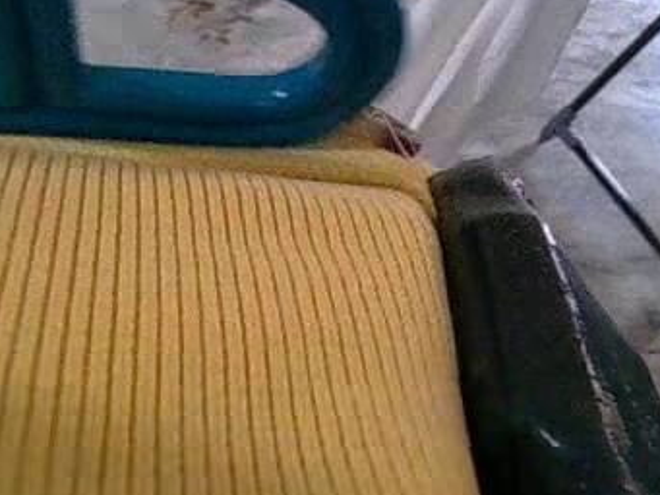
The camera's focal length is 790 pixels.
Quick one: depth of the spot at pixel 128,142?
It's about 7.4 centimeters away.

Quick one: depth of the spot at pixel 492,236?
It's about 7.2 centimeters away.

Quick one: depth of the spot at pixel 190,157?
It's about 7.1 centimeters away.

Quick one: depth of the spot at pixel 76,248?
It's about 6.1 centimeters away.

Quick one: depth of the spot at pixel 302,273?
It's about 6.3 centimeters away.

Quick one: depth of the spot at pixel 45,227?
It's about 6.1 centimeters away.

